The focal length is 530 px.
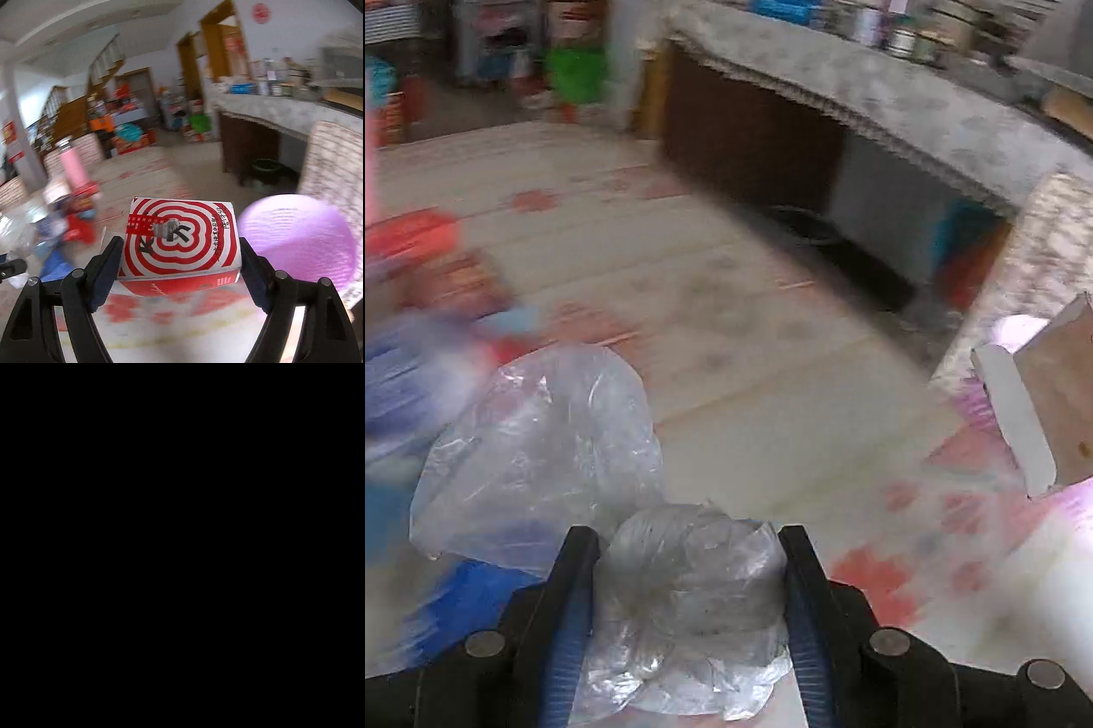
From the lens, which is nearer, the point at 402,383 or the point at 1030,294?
the point at 402,383

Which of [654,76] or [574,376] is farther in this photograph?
[654,76]

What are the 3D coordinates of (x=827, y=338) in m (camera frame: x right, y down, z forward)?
(0.069, -0.018, 0.372)

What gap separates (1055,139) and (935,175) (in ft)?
0.93

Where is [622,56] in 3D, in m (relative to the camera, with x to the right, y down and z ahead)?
(-0.564, -1.755, 2.620)

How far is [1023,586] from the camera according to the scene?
0.25 m

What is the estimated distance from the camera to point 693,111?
155.7cm

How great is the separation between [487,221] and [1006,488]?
44.6cm

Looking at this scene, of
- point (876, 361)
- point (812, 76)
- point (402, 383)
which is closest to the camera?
point (402, 383)

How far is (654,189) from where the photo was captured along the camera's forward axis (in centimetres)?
50.5

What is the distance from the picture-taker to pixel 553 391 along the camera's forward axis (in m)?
0.13

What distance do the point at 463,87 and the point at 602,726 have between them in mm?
4193

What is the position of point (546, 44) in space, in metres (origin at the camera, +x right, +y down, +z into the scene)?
(-1.266, -2.366, 3.211)

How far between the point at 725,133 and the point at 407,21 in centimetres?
201.9

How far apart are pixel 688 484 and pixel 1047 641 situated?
0.22m

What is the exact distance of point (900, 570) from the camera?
24.3 centimetres

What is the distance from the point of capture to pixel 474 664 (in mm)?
61

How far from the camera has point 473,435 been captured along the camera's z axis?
13.0cm

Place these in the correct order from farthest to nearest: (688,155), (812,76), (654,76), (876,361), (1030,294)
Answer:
(654,76) → (688,155) → (812,76) → (1030,294) → (876,361)

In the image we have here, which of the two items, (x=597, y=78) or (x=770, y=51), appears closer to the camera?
(x=770, y=51)

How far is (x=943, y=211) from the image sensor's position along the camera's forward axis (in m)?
1.36

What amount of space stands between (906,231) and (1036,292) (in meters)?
1.19

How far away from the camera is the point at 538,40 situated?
127.05 inches
